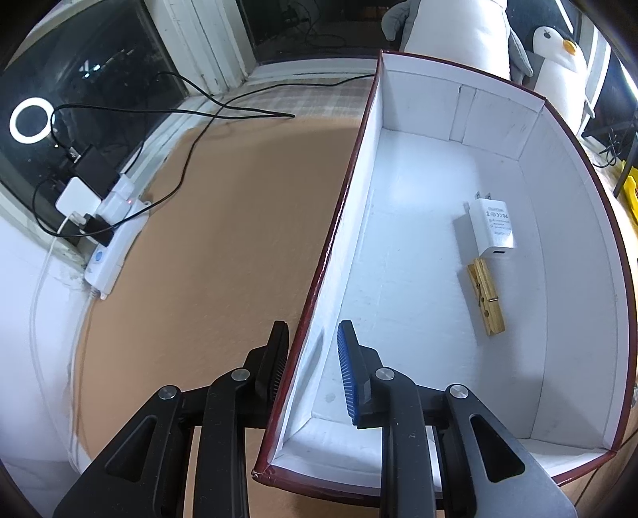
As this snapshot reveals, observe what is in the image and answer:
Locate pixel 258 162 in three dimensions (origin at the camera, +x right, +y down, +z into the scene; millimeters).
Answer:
(-63, -116, 255)

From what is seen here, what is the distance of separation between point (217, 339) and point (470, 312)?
19.6 centimetres

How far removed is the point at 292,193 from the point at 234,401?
19.7cm

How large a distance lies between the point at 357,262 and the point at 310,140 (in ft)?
0.542

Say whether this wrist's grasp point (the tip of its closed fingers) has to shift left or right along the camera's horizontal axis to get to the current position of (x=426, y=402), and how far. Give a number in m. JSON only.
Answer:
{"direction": "right", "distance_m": 0.038}

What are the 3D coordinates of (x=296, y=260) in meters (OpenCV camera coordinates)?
(-0.014, -0.004, 0.196)

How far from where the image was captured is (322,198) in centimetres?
21.8

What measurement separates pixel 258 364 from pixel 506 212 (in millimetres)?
214

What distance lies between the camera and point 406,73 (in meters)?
0.175

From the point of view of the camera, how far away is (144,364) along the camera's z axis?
0.176 m

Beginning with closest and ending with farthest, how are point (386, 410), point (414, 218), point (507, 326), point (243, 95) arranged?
point (386, 410)
point (507, 326)
point (414, 218)
point (243, 95)

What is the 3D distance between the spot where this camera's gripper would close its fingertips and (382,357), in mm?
59

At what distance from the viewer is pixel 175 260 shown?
0.218m

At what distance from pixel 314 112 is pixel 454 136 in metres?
0.186

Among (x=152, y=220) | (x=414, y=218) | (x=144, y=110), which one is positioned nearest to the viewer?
(x=414, y=218)

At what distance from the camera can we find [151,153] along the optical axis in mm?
302

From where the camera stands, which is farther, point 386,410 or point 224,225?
point 224,225

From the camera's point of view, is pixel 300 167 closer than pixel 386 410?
No

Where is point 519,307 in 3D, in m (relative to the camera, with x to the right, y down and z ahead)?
(0.167, 0.034, 0.146)

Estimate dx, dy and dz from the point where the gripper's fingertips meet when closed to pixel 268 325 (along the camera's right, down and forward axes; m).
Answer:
(-0.034, 0.010, 0.046)

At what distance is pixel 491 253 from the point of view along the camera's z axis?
0.516 ft

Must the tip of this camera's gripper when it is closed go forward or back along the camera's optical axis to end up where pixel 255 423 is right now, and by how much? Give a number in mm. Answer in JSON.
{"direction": "back", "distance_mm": 65}

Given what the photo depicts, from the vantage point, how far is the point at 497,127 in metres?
0.184

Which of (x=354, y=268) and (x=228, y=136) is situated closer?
(x=354, y=268)

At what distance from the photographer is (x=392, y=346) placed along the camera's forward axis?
0.155m

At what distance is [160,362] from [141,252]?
0.431ft

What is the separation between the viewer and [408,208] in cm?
19.8
